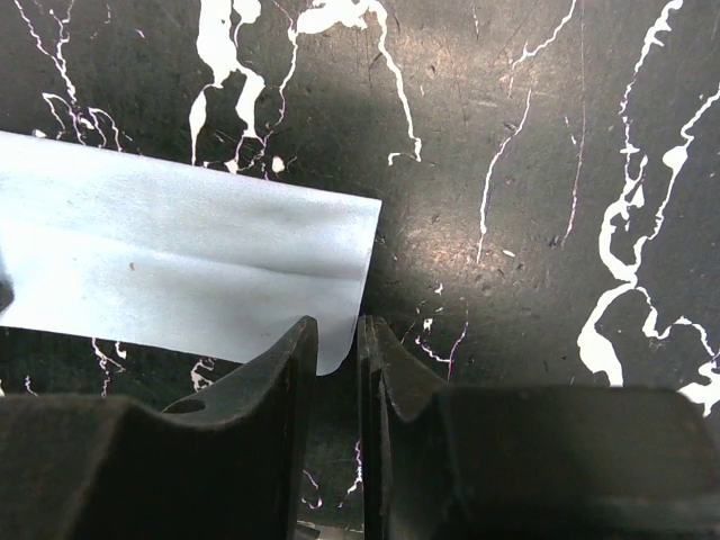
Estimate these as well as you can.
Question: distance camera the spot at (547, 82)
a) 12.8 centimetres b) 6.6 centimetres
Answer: a) 12.8 centimetres

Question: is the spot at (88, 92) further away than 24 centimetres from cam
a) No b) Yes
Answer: a) No

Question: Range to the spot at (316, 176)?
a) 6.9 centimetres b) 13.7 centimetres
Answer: b) 13.7 centimetres

